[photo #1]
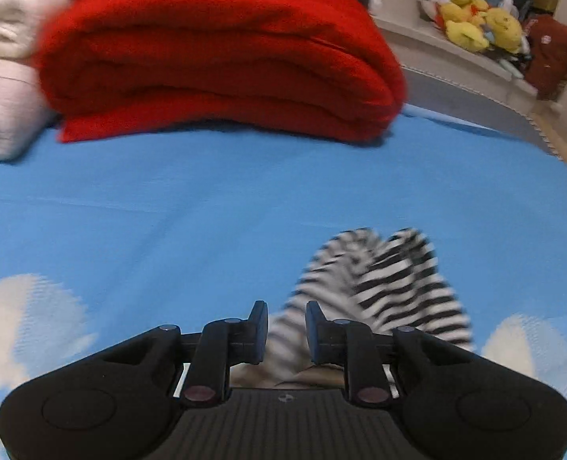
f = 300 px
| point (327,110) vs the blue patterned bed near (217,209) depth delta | 5 centimeters |
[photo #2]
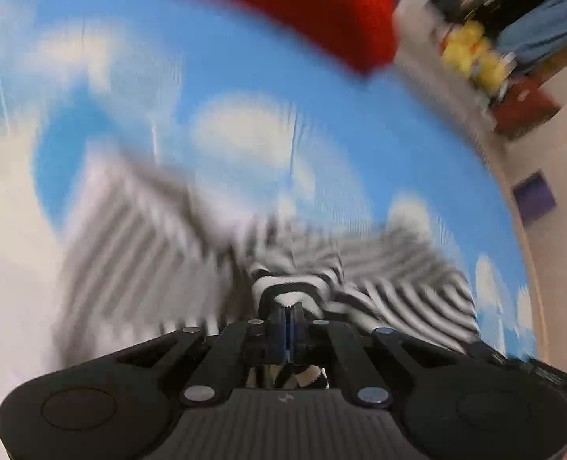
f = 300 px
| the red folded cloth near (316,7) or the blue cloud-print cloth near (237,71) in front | the blue cloud-print cloth |
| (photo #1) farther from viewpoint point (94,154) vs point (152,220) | point (94,154) |
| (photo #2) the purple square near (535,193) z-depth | 97 centimeters |
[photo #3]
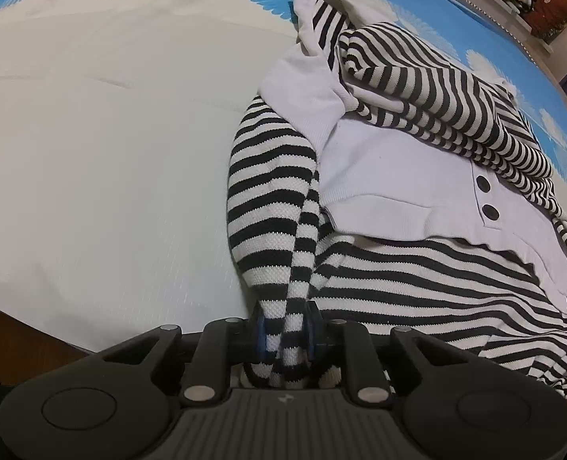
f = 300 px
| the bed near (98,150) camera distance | 18 centimeters |
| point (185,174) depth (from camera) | 19 centimeters |
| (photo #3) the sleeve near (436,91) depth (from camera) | 23 centimeters |
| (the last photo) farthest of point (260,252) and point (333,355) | point (260,252) |
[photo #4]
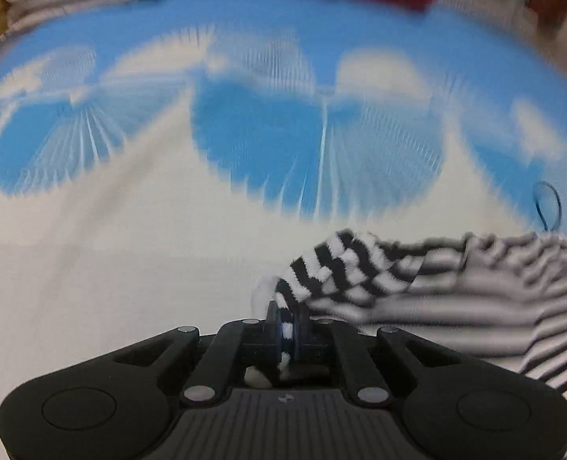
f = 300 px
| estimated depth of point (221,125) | 24 centimeters |
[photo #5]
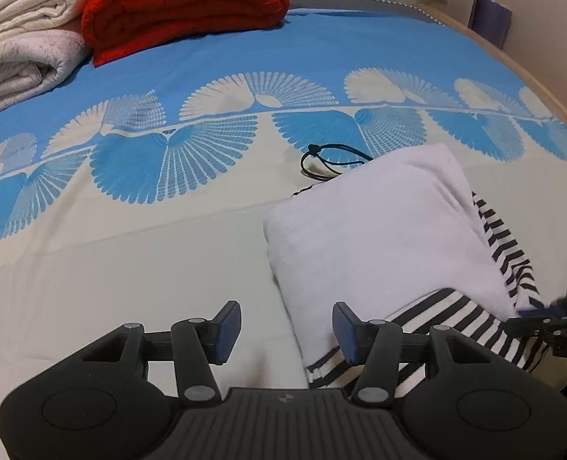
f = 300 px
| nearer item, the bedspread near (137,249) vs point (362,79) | the bedspread near (137,249) |
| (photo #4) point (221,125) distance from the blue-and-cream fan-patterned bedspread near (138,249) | 13 centimeters |
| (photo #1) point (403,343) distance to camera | 8 centimeters |
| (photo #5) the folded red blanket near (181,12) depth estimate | 58 centimeters |
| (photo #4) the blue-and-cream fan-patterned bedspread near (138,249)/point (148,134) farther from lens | point (148,134) |
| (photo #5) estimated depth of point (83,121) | 46 centimeters |
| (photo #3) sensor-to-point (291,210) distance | 16 centimeters |
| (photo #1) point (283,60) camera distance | 30 centimeters |
